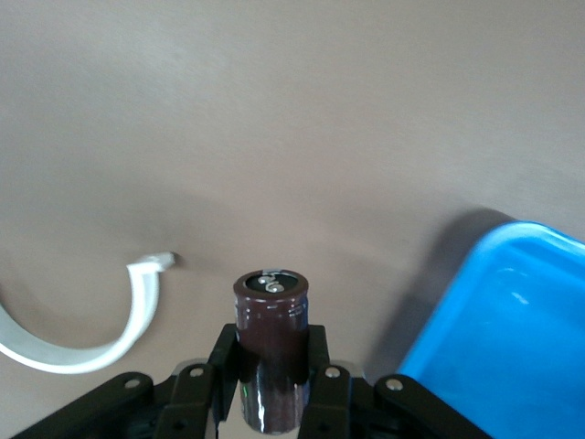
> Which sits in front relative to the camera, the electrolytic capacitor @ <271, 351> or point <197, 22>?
the electrolytic capacitor @ <271, 351>
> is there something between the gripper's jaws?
yes, there is
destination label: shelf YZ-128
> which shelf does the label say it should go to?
shelf YZ-128
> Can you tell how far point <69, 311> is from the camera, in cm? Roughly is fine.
around 31 centimetres
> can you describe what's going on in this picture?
a black gripper has a dark brown cylinder with a shiny lower part between its jaws, over a plain beige-grey surface. a curved white strip is on the left, and a bright blue plastic container is on the right.
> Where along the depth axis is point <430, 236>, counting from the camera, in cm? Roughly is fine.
around 28 centimetres
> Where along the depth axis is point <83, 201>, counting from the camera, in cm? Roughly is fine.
around 29 centimetres
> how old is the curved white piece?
i can't tell its age from a photo.
